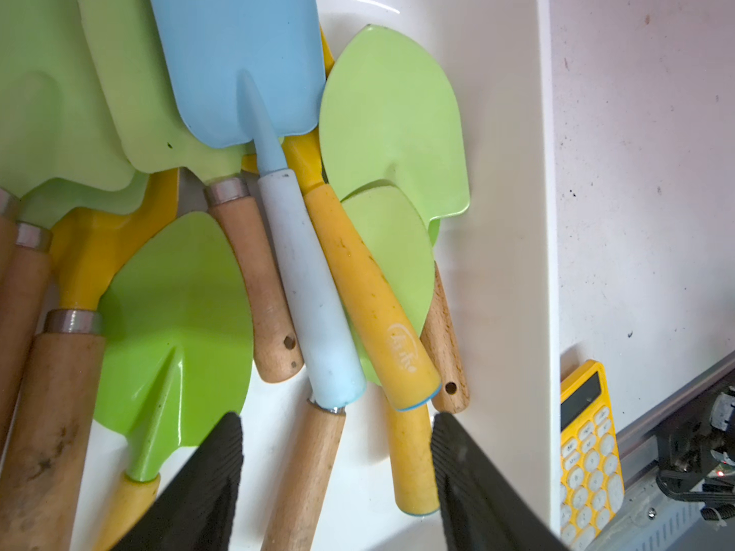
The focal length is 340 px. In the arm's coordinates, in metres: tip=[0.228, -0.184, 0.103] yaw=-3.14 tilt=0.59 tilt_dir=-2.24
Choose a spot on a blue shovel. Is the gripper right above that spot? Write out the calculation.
Blue shovel: at (237, 38)
Spot straight below the gripper: (284, 363)
Offset right in the image ~ -0.020 m
Offset up in the image ~ 0.126 m
Image right, in the arm's axes = (cos(yaw), sin(yaw)) = (cos(-3.14), sin(-3.14)) = (-1.000, -0.002)
Image up, in the arm's axes = (-sin(yaw), cos(yaw)) = (0.002, -1.000)
Move = offset right * image right + offset up * image up = -0.020 * (-1.000, -0.002) + 0.126 * (0.002, -1.000) = (0.020, -0.126) m
Target = tip + move = (0.228, -0.184) + (0.020, -0.126) = (0.248, -0.310) m
Length of the move = sqrt(0.020**2 + (-0.126)**2) = 0.128 m
Lined up (within 0.02 m)? 0.128 >= 0.02, so no
